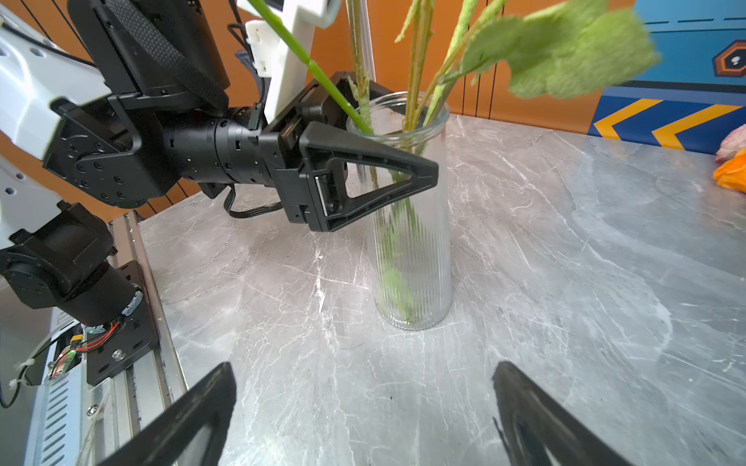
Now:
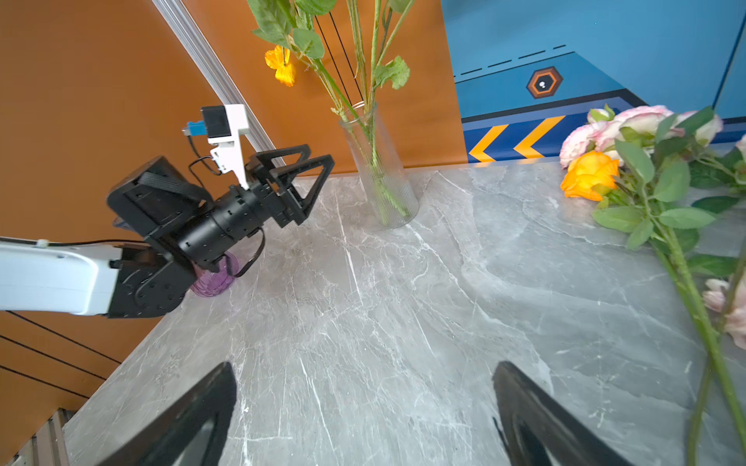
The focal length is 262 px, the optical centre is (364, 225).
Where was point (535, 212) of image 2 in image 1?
[672, 189]
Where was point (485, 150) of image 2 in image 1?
[615, 125]
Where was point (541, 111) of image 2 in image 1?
[715, 93]
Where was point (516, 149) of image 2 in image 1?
[655, 133]
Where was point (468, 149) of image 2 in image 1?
[596, 119]
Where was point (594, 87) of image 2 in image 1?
out of view
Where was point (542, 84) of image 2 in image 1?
[735, 60]
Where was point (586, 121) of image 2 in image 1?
out of view
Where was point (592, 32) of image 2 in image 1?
out of view
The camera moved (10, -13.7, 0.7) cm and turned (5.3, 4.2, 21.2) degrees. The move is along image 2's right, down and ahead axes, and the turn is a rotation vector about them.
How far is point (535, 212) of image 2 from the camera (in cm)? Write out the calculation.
Same point in image 1: (672, 189)
Lens distortion: small
Corrected for the turn = (672, 189) rotated by (-5.3, -4.2, -21.2) degrees = (598, 120)
Shift in y = 120 - 212 = -92 px
Pixels from centre = 120 - 225 = -105 px
Depth = (focal length · move down - pixels from centre · move ahead) / shift = (262 · (-13.7) - (-105) · 0.7) / (-92) = (-3589.4 - (-73.5)) / (-92) = -3515.9 / (-92) = 38.2 cm
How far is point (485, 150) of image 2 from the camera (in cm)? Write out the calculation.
Same point in image 1: (615, 125)
Lens distortion: small
Corrected for the turn = (615, 125) rotated by (-5.3, -4.2, -21.2) degrees = (529, 85)
Shift in y = 85 - 150 = -65 px
Pixels from centre = 85 - 225 = -140 px
Depth = (focal length · move down - pixels from centre · move ahead) / shift = (262 · (-13.7) - (-140) · 0.7) / (-65) = (-3589.4 - (-98)) / (-65) = -3491.4 / (-65) = 53.7 cm
